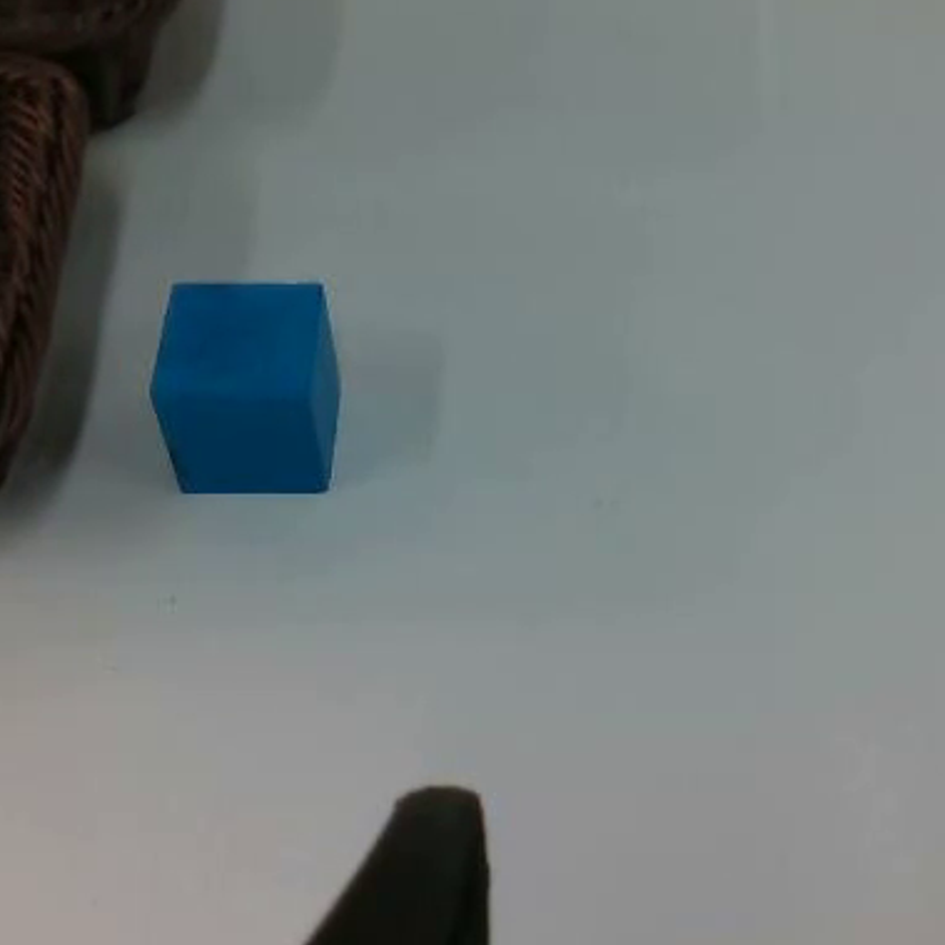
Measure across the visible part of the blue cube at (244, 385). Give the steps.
True size: about 6.7 cm
Opposite edges: (244, 285), (244, 492)
Size in the image = 492 - 285 = 207 px
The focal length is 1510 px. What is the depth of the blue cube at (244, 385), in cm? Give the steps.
Depth = focal length * true size / size in the image = 1510 * 6.7 / 207 = 48.9 cm
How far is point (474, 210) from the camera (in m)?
0.591
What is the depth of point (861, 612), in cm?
46.9
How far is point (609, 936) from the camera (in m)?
0.403
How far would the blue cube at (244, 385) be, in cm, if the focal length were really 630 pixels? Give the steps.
Depth = focal length * true size / size in the image = 630 * 6.7 / 207 = 20.4 cm
